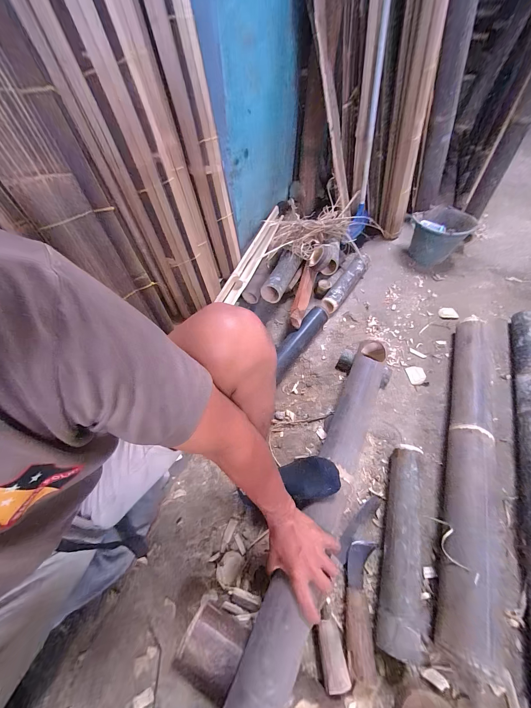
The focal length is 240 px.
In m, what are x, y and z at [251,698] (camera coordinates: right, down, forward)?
(-0.019, 0.494, 0.349)

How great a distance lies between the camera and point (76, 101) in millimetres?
502

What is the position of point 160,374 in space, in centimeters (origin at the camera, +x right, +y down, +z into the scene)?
(-8.6, 1.7, 20.1)

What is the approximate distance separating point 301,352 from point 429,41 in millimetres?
1062

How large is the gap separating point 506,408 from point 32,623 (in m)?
1.08

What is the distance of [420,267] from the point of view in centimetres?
111.4

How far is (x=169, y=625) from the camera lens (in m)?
0.46

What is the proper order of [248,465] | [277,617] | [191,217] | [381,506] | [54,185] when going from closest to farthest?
1. [248,465]
2. [277,617]
3. [54,185]
4. [381,506]
5. [191,217]

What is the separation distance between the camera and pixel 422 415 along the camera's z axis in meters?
0.70

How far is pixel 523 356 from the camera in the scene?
0.75m

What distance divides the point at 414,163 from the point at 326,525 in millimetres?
1459

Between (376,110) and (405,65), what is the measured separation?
127mm

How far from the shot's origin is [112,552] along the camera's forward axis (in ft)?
1.48

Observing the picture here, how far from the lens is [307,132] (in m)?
0.97

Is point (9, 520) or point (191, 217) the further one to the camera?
point (191, 217)

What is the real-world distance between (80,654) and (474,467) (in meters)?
0.84

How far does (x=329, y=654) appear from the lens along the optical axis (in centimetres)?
42.2

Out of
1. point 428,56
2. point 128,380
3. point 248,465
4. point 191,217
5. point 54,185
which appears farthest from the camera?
point 428,56

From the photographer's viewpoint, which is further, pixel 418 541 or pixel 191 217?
pixel 191 217

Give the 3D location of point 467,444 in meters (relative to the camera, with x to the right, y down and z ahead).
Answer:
(0.465, 0.209, 0.561)

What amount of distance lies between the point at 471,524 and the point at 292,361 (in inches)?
21.98

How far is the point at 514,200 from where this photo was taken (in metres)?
1.60

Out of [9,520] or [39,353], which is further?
[9,520]
